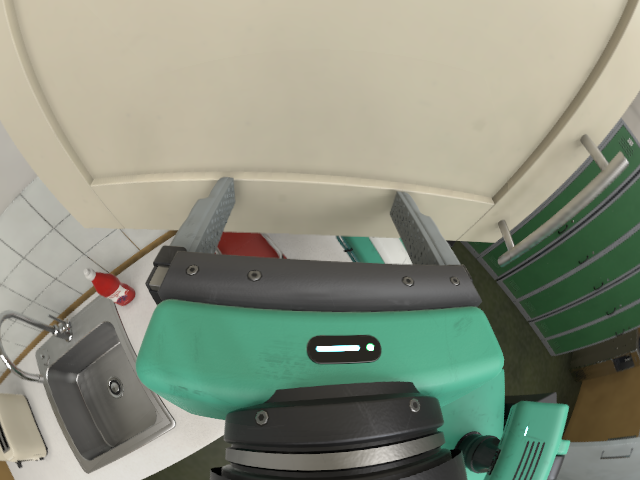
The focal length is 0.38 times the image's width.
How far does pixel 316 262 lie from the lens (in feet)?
0.262

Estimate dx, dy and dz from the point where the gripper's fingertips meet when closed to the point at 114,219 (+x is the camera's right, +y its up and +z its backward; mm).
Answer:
(-199, -10, -16)

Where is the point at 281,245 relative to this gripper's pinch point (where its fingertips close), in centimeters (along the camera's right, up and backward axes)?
(-12.2, -4.8, -61.9)

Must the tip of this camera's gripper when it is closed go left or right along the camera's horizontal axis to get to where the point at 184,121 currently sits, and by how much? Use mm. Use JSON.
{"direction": "left", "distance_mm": 76}

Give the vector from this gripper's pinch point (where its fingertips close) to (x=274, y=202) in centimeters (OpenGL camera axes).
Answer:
(-3.1, -0.3, -1.4)

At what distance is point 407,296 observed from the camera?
73 millimetres

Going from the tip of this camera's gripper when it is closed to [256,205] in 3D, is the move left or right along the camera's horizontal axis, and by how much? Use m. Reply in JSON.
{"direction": "left", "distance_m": 0.045}

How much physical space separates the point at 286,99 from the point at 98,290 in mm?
730

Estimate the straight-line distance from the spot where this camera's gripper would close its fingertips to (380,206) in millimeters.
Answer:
55

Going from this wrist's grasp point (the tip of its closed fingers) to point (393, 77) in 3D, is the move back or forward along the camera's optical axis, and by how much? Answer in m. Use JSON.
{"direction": "back", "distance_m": 0.062}

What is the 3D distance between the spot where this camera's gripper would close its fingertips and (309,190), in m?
0.008

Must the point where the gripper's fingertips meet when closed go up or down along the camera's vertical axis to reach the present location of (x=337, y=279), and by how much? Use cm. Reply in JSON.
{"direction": "down", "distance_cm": 4.3}

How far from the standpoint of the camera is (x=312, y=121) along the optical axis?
0.125 metres

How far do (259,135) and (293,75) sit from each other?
4.3cm

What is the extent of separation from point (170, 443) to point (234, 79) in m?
0.827

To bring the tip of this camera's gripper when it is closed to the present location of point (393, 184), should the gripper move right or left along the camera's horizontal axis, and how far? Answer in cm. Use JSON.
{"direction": "right", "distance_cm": 5.7}

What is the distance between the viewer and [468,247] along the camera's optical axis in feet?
6.596

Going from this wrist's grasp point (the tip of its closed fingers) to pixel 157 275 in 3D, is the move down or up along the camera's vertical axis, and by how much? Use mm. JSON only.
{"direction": "down", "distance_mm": 44}

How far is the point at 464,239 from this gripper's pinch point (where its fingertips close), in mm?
184

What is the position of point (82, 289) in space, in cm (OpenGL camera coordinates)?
(-82.0, -17.1, -53.8)
